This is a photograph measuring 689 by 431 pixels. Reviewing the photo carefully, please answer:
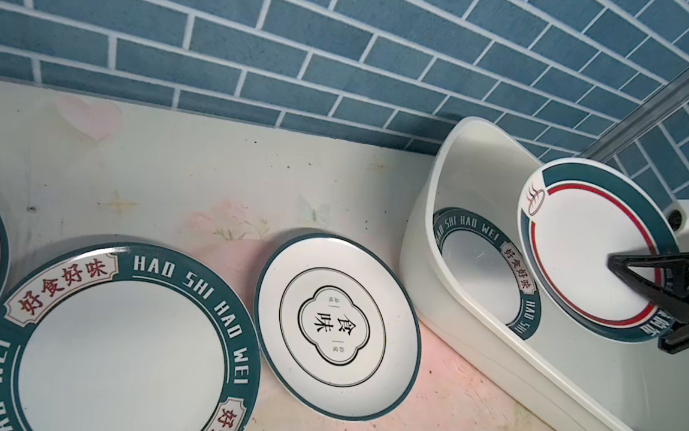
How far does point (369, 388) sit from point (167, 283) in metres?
0.200

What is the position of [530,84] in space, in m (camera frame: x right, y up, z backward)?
(0.263, 0.169, -0.594)

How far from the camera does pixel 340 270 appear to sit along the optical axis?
1.378 ft

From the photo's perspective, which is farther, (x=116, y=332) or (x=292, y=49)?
(x=292, y=49)

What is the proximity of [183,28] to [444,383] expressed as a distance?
41.8cm

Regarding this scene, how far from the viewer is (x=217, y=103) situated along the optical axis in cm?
47.6

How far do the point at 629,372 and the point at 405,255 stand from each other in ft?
1.401

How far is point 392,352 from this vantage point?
39.6 cm

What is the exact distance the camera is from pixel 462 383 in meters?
0.425

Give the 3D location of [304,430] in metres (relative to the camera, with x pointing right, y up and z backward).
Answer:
(-0.034, -0.169, -0.321)

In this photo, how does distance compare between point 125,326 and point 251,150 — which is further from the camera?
point 251,150

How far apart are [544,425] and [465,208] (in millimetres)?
280

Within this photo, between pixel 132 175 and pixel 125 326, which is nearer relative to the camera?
pixel 125 326

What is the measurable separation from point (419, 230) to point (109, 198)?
28.2 centimetres

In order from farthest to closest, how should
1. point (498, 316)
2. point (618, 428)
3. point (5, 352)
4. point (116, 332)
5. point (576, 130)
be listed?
point (576, 130) → point (498, 316) → point (618, 428) → point (116, 332) → point (5, 352)

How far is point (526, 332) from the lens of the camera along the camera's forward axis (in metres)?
0.486

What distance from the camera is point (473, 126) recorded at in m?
0.549

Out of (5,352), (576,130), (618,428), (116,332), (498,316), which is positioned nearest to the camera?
(5,352)

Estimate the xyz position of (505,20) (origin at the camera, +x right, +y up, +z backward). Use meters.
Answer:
(0.185, 0.206, -0.492)

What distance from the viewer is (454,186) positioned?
1.917 feet

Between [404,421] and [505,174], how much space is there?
1.217 feet

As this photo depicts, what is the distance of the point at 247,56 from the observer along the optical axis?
1.444 ft

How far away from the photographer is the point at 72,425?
0.824ft
